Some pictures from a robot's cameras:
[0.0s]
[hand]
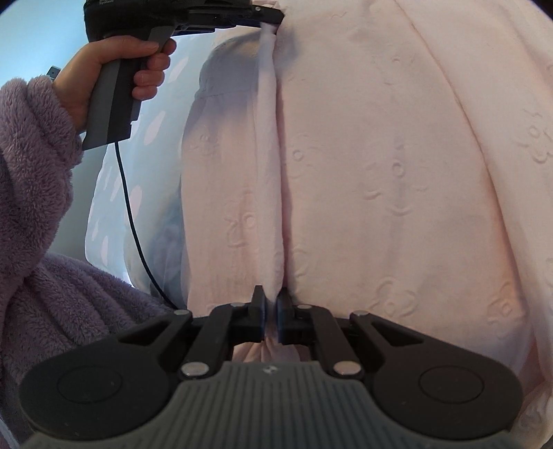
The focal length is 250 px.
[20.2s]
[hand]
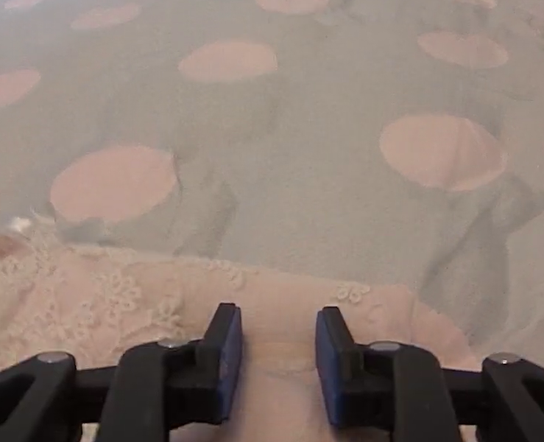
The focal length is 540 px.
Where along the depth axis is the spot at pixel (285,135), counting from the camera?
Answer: 12 in
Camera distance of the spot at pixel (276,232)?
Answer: 9 in
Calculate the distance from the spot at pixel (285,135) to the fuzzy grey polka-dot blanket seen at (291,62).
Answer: 4 in
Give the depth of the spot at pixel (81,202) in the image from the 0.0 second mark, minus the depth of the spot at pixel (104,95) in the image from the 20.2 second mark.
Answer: 36 in
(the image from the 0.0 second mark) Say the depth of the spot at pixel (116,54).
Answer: 6 in
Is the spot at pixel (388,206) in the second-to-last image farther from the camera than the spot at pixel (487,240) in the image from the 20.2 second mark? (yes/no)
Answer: no
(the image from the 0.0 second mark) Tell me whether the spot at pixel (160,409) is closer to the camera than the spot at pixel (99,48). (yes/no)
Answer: yes
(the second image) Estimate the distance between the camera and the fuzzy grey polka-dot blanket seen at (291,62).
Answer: 15 in
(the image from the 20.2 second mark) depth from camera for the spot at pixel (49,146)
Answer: 12 in
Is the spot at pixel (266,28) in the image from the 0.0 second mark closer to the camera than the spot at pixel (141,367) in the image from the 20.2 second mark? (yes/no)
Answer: no
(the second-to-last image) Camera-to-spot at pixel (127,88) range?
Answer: 7 in
